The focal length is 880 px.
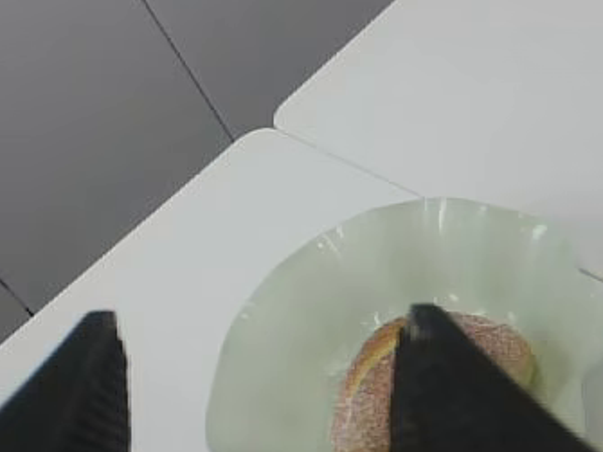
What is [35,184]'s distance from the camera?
4.024ft

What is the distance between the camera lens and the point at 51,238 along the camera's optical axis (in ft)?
4.17

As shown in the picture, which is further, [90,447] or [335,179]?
[335,179]

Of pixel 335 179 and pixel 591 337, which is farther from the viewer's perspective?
pixel 335 179

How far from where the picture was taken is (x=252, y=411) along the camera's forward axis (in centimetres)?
51.7

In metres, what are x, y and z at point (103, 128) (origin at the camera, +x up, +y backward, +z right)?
(0.141, -1.263, -0.287)

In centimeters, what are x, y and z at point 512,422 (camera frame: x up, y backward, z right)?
(-1.9, -9.0, 2.0)

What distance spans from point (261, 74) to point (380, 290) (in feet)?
3.00

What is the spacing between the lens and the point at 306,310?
557mm

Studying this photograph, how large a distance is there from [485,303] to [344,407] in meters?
0.12

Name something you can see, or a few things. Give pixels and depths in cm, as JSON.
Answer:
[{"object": "plate", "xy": [297, 380], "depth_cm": 54.1}]

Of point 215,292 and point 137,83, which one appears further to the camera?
point 137,83

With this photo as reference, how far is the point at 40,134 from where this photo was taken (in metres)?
1.20

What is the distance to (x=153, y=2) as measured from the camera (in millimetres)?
1256

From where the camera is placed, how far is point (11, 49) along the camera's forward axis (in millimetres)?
1137

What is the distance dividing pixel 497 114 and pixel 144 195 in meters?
0.78

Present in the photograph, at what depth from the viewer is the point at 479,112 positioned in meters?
0.68

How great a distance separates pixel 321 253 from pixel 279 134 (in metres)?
0.24
